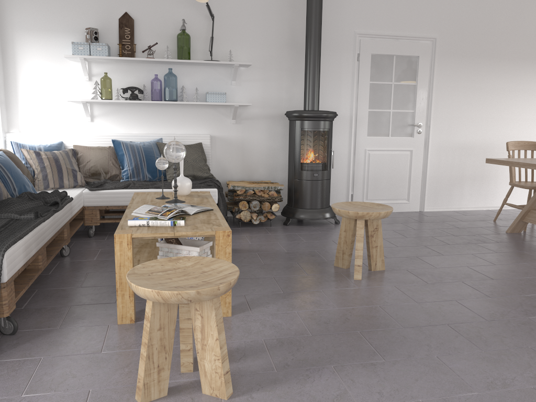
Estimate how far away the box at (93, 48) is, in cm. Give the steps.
Opposite edges: (71, 48), (110, 50)
Real size ≈ 38.3 cm
Apparent size = √((110 − 71)² + (50 − 48)²) = 39 px
Focal length ≈ 460 px
Depth = focal length × real size ÷ apparent size = 460 × 38.3 ÷ 39 = 451.7 cm
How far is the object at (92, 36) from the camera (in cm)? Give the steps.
Opposite edges: (91, 27), (92, 42)
Real size ≈ 15.4 cm
Apparent size = √((92 − 91)² + (42 − 27)²) = 15 px
Depth = focal length × real size ÷ apparent size = 460 × 15.4 ÷ 15 = 472.3 cm
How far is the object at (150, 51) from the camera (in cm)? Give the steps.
Opposite edges: (153, 43), (153, 58)
Real size ≈ 14.5 cm
Apparent size = 58 − 43 = 15 px
Depth = focal length × real size ÷ apparent size = 460 × 14.5 ÷ 15 = 444.7 cm
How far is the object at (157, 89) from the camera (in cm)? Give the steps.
Opposite edges: (156, 74), (156, 100)
Real size ≈ 27.2 cm
Apparent size = 100 − 74 = 26 px
Depth = focal length × real size ÷ apparent size = 460 × 27.2 ÷ 26 = 481.2 cm
